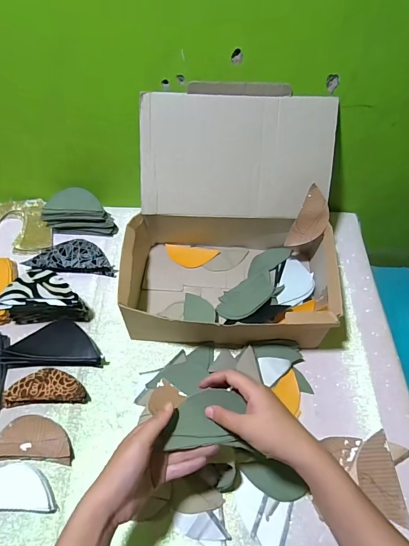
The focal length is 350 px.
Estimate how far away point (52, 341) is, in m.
0.548
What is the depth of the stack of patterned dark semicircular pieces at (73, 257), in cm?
66.1
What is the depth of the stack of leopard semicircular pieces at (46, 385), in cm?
52.8
